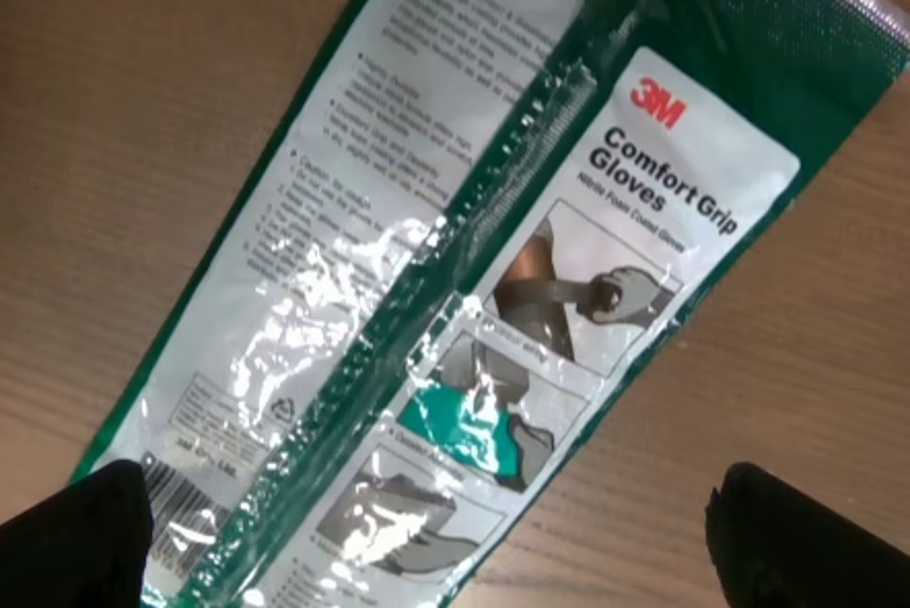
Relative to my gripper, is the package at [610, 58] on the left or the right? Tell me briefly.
right
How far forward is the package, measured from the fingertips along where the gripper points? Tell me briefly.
12.5 cm along the approach axis.
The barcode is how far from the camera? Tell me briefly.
Roughly 24.0 cm from the viewpoint.
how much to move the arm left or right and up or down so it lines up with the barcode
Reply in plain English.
Needs 8.5 cm to the left and 11.4 cm down to point at the barcode.
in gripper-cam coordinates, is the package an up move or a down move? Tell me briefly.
Up, in its own frame.
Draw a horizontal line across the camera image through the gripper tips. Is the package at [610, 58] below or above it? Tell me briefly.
The package at [610, 58] appears above the gripper tips in the camera image.
